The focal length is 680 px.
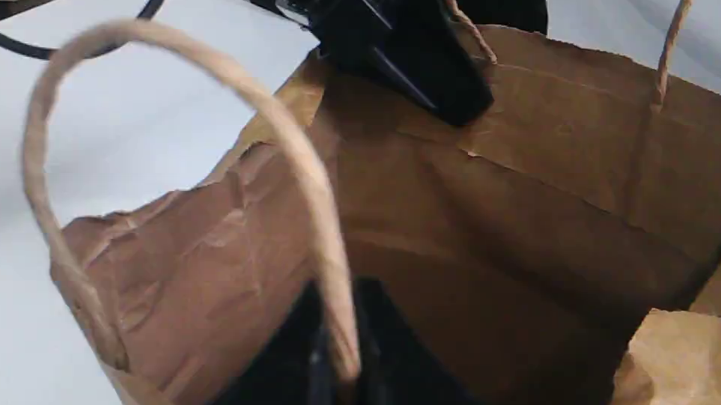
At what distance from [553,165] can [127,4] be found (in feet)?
2.678

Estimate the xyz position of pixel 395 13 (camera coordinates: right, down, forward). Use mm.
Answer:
(15, -79, 284)

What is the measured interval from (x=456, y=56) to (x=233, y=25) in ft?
2.153

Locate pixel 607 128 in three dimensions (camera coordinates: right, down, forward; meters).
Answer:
(0.101, -0.031, 0.282)

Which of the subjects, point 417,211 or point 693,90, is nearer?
point 693,90

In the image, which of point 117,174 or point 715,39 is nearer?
point 117,174

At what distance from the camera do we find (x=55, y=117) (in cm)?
74.3

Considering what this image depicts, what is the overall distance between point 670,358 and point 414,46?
0.158 metres

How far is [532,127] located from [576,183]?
3.1cm

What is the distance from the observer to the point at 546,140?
306mm

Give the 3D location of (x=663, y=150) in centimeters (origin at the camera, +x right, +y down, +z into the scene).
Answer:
(11.7, -2.0, 26.7)

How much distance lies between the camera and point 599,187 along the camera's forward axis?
0.298 metres

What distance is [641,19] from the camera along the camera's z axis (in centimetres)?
119.3

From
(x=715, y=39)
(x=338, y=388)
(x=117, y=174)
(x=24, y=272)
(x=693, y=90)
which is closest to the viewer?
(x=338, y=388)

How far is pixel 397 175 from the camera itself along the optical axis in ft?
1.183

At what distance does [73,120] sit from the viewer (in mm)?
736

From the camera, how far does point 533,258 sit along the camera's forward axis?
0.343 m

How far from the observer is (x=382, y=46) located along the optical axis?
28.8 cm

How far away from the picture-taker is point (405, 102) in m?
0.325

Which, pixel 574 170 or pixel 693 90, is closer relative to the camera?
pixel 693 90

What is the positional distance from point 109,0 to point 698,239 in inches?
35.78

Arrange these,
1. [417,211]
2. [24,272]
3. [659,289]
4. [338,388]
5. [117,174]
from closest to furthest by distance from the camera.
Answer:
[338,388]
[659,289]
[417,211]
[24,272]
[117,174]

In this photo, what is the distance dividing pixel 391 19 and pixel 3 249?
18.06 inches
